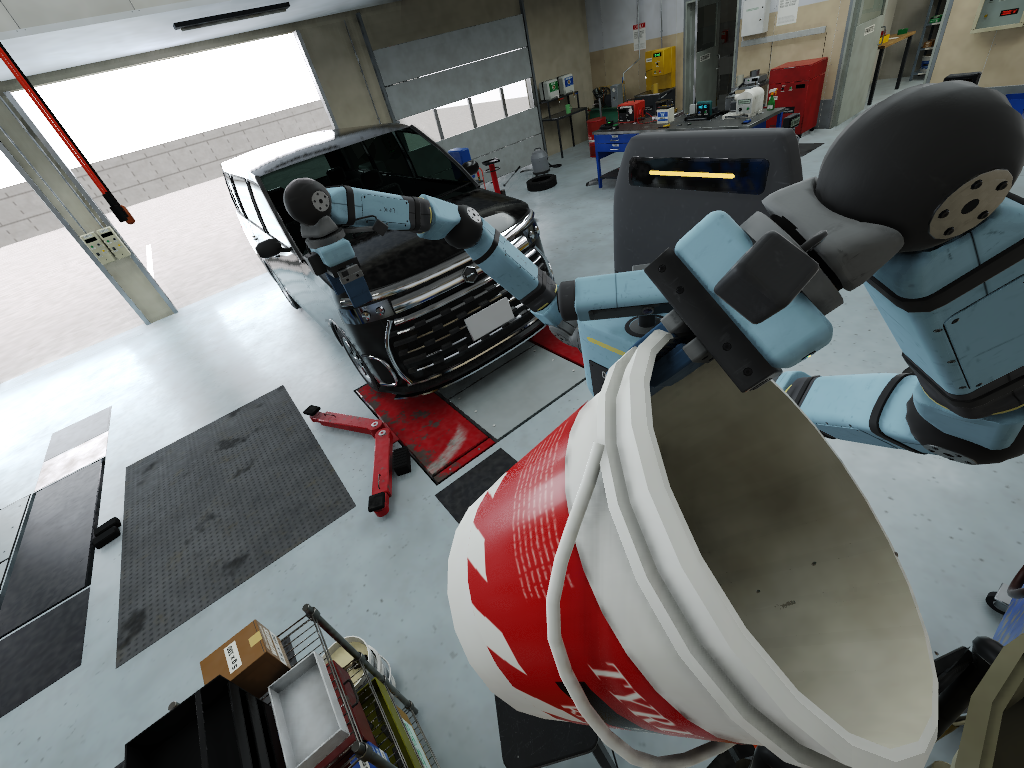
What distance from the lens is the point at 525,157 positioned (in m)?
9.74

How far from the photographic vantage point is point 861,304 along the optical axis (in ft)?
11.25

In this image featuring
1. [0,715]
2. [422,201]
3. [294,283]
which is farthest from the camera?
[294,283]

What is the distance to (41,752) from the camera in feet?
6.96

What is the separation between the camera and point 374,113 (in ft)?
25.28

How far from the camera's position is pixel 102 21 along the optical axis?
408.3cm

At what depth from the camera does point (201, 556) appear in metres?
2.88

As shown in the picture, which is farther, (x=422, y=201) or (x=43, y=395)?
(x=43, y=395)

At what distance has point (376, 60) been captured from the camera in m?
7.36

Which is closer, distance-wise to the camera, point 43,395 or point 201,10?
point 201,10

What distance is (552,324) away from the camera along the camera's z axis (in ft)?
4.04

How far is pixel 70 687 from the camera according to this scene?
2356 millimetres

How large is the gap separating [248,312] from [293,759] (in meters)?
6.54

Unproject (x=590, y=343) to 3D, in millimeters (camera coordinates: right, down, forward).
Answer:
(201, -104, 1125)

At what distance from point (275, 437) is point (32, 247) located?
24055mm

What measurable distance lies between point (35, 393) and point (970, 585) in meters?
9.03

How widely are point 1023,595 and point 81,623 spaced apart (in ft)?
14.47

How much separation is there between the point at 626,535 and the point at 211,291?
923.5 centimetres

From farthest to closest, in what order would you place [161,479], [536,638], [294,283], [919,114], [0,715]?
1. [294,283]
2. [161,479]
3. [0,715]
4. [536,638]
5. [919,114]

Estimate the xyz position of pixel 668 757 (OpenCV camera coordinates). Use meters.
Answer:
(0.091, 0.218, 0.257)

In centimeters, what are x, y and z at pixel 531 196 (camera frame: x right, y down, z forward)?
(34.9, -335.9, 786.0)

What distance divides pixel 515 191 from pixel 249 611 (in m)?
7.86
